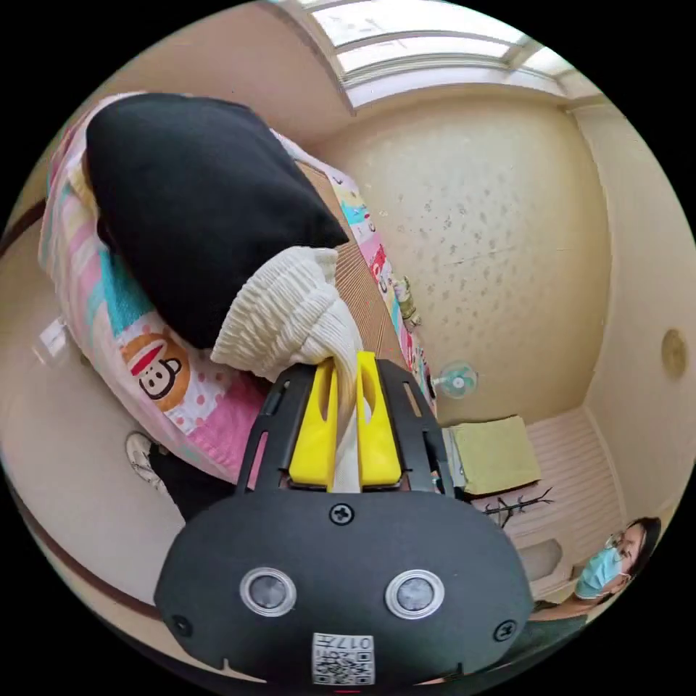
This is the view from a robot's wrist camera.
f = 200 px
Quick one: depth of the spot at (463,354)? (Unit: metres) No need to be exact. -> Roughly 2.1 m.
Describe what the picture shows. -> A fisheye view of a bedroom shows a black gripper pinching cloth next to a large black fabric item on a bed, with a masked person near the lower right edge.
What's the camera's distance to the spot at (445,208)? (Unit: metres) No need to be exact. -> Roughly 1.3 m.
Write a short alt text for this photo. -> A gripper with yellow jaws holds pale ribbed fabric beside a bed in a room.
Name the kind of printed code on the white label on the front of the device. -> a QR code
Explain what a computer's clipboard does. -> It temporarily holds copied or cut data so that it can be pasted elsewhere.
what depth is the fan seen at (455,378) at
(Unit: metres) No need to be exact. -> Roughly 1.9 m.
